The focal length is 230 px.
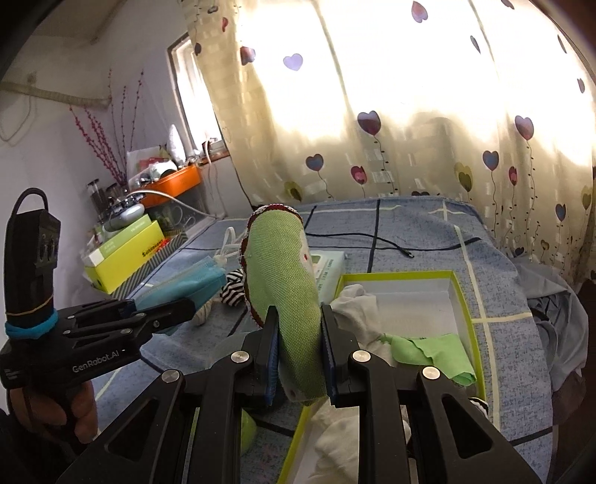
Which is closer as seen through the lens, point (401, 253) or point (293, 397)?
point (293, 397)

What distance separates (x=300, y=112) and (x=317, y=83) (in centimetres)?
9.1

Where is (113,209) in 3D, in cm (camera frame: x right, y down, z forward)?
(-51.8, -12.4, 48.2)

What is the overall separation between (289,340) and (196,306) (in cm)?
11.4

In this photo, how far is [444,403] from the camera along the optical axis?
5.0cm

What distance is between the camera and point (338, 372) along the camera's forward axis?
0.231 feet

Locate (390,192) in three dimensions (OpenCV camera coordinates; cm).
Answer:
(23.9, -15.6, 54.1)

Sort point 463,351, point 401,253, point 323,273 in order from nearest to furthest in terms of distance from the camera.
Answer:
point 463,351, point 323,273, point 401,253

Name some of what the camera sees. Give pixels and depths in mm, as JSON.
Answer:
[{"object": "green-rimmed box", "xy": [459, 298], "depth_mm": 211}, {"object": "green cloth", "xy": [283, 283], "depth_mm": 110}]

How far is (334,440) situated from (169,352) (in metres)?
0.272

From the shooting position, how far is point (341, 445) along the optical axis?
4.31 inches

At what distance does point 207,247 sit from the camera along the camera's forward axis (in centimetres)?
55.8

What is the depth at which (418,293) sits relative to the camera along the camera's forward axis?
0.878 feet

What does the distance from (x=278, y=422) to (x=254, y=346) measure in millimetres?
156

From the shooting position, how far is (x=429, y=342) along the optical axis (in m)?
0.180

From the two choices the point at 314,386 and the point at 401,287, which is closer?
the point at 314,386

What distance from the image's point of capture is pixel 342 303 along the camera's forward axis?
0.676 ft

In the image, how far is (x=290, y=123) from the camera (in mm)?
510
